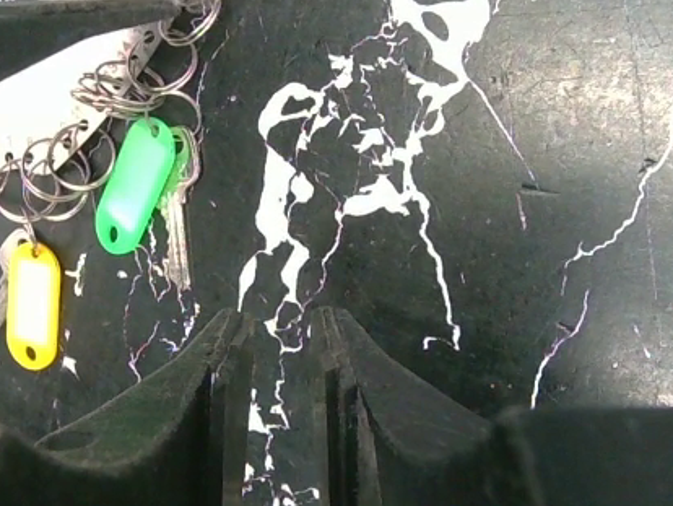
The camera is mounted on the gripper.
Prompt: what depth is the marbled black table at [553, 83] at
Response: about 16.6 centimeters

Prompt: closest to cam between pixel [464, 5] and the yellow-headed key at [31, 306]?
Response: pixel [464, 5]

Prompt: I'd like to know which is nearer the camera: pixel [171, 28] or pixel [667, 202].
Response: pixel [667, 202]

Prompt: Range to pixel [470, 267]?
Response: about 17.8 centimeters

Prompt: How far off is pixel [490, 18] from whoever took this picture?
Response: about 16.9 centimeters

